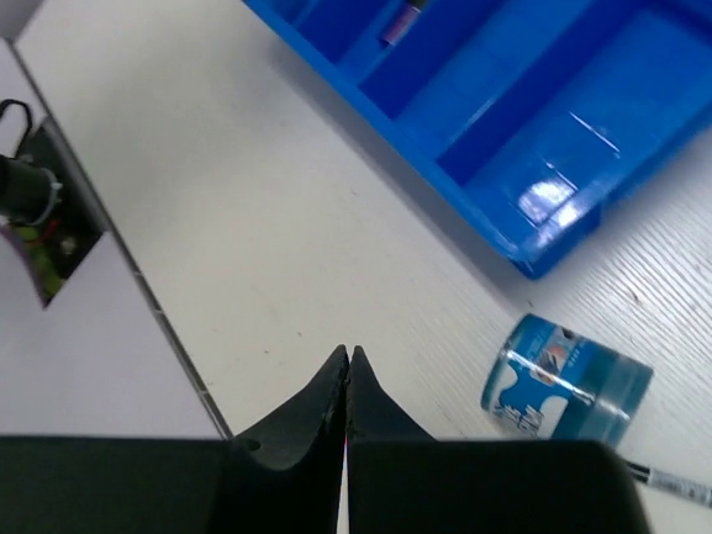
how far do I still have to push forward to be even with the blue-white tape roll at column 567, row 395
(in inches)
1.4

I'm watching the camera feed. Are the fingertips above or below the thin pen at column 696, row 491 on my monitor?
above

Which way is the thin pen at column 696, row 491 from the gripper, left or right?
right

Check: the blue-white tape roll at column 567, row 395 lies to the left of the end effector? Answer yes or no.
no

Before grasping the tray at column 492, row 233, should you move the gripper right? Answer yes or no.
yes

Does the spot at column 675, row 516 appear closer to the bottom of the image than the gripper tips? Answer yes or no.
yes

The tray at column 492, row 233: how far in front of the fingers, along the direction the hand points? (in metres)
0.103

